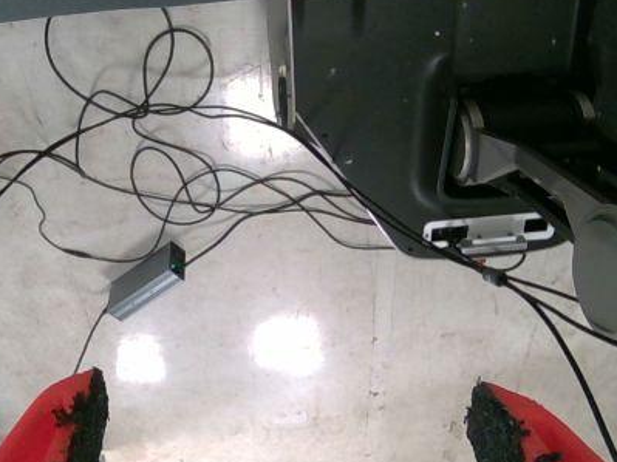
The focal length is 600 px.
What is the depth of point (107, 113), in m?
1.161
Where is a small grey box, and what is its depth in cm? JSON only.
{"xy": [146, 286], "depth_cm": 134.2}
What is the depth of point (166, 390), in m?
1.764
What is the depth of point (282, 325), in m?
1.586
